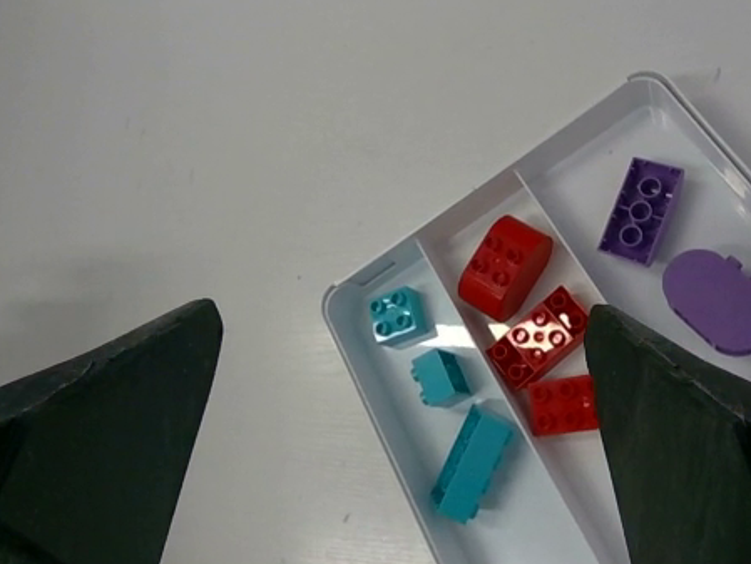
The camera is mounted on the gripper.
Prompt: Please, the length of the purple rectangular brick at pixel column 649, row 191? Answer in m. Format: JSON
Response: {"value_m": 0.060}

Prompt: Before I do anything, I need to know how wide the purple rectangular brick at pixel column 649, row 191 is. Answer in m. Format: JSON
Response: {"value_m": 0.032}

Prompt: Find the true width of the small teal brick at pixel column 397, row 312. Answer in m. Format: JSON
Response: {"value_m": 0.036}

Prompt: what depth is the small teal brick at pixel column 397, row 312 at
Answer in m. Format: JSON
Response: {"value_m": 0.443}

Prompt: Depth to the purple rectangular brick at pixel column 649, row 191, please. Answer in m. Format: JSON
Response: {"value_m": 0.405}

